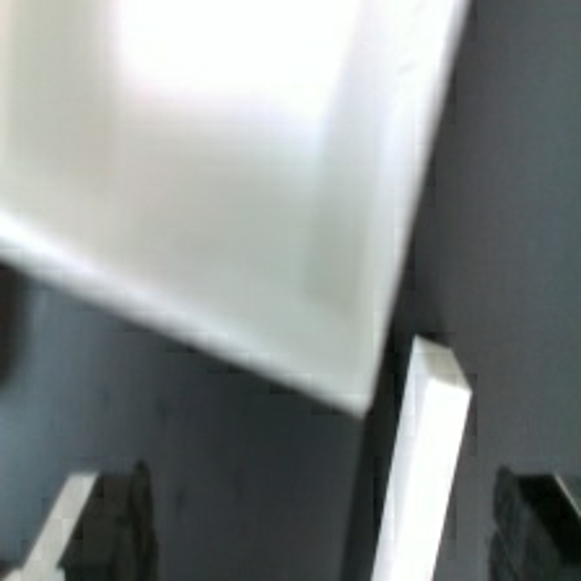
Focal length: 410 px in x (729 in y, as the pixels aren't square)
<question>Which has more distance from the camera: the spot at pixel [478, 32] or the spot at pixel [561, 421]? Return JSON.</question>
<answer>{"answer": "spot at pixel [561, 421]"}</answer>
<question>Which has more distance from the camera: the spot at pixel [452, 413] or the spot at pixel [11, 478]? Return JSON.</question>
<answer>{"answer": "spot at pixel [11, 478]"}</answer>
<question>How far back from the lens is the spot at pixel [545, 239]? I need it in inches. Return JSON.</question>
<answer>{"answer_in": 8.6}</answer>
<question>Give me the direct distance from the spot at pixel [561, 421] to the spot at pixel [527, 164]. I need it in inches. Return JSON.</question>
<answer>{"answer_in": 3.5}</answer>
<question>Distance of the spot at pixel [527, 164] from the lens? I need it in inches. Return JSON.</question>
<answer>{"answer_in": 8.3}</answer>
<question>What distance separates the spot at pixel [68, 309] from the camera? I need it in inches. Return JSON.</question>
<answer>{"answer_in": 9.1}</answer>
